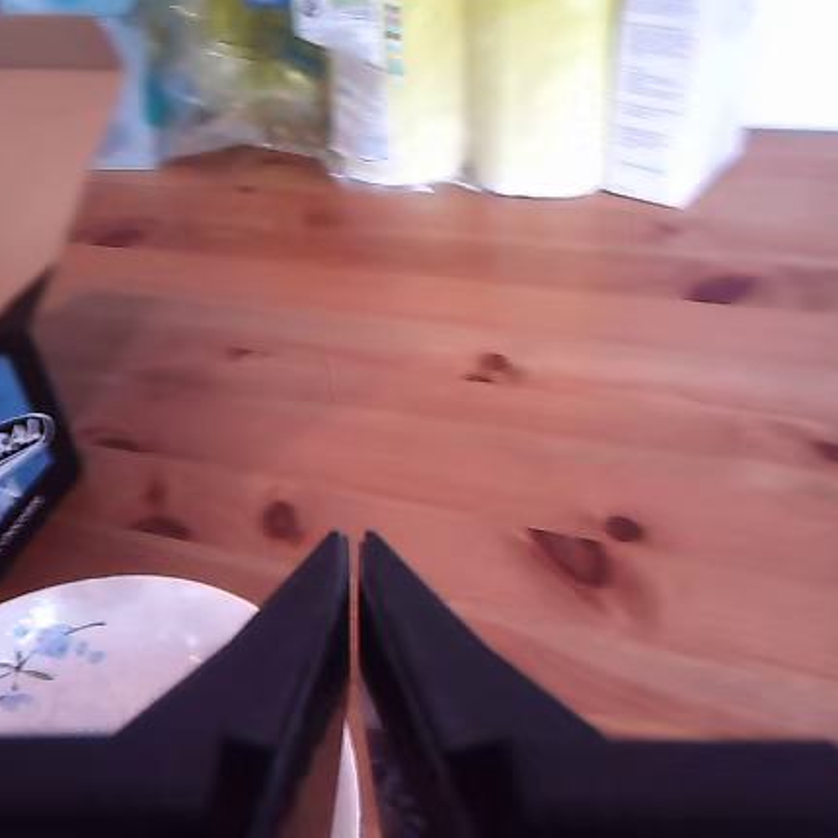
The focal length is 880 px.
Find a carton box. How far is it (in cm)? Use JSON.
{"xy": [679, 131], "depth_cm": 55.3}
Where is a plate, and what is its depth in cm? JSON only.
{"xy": [67, 657], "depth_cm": 33.7}
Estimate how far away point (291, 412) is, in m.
0.465
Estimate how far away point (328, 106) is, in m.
0.662
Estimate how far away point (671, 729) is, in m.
0.301
